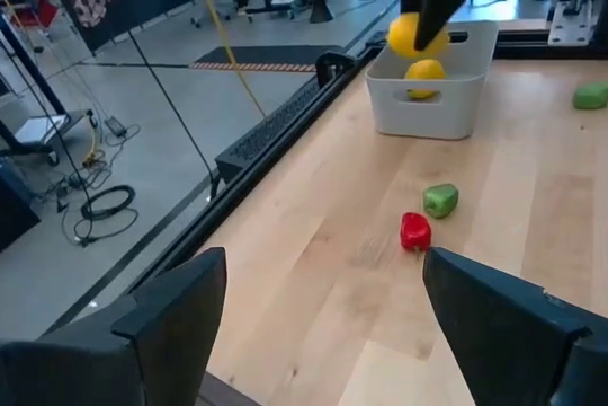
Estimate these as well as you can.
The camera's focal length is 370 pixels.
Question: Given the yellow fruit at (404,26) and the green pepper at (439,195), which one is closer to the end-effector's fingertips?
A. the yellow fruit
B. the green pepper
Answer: B.

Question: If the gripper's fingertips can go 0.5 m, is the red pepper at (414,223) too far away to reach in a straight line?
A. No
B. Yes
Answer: A.

